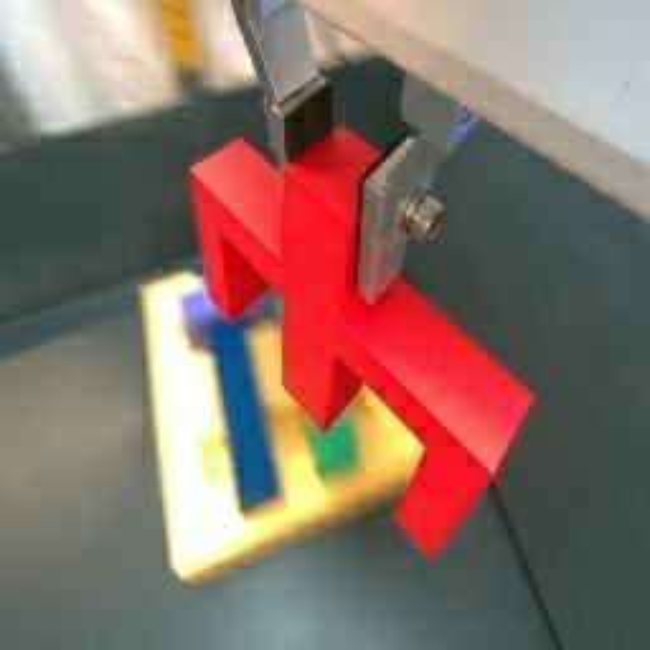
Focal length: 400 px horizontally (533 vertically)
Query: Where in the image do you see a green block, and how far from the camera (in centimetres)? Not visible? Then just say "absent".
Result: (331,448), 33.8 centimetres
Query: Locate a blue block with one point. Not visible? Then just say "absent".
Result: (245,420)
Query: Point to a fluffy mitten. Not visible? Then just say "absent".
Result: absent
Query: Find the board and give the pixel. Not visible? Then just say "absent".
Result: (204,498)
